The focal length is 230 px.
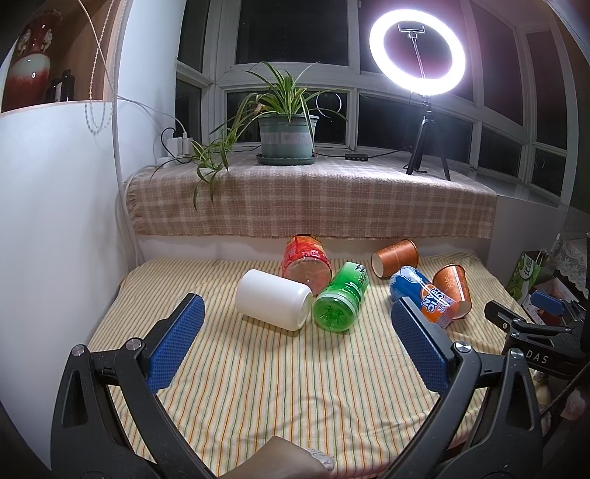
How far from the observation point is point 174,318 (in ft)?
0.267

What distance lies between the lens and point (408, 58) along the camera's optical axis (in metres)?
0.390

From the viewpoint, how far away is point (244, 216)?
44.8 centimetres

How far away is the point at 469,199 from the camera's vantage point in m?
0.434

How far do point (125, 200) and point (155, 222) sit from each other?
96mm

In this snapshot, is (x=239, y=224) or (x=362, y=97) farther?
(x=362, y=97)

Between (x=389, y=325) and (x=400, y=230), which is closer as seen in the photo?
(x=389, y=325)

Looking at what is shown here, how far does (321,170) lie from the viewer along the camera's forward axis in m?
0.446

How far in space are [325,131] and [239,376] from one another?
1.177 meters

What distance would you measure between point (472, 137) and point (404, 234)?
1308 millimetres

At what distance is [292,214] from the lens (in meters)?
0.449

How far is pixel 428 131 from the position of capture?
0.454 meters

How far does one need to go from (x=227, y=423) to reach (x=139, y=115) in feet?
2.181

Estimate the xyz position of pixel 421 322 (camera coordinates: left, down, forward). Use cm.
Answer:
(-5.3, 3.7, 7.9)

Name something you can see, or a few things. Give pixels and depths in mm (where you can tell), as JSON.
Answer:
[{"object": "ring light", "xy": [423, 52]}, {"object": "potted spider plant", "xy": [287, 135], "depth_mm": 475}, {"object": "red clear cup", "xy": [307, 259]}, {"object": "green cup", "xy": [341, 297], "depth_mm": 297}, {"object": "white cup", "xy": [274, 304], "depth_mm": 298}]

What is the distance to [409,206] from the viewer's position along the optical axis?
0.442 meters

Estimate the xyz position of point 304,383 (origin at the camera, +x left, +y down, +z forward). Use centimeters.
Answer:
(-1.1, 18.5, 23.7)

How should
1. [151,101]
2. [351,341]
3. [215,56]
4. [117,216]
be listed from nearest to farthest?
[351,341], [117,216], [151,101], [215,56]
